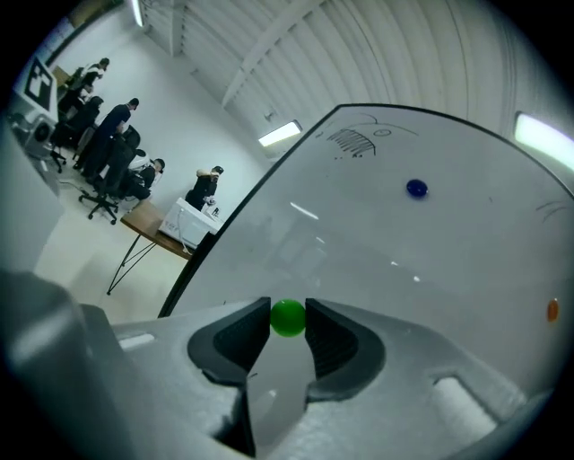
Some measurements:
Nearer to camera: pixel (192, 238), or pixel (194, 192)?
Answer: pixel (192, 238)
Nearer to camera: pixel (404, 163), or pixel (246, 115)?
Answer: pixel (404, 163)
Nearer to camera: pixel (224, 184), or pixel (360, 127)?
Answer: pixel (360, 127)
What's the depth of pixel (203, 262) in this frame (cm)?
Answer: 28.4
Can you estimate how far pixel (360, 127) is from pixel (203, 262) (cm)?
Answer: 49.2
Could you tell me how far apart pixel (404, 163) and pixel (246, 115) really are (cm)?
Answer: 350.0
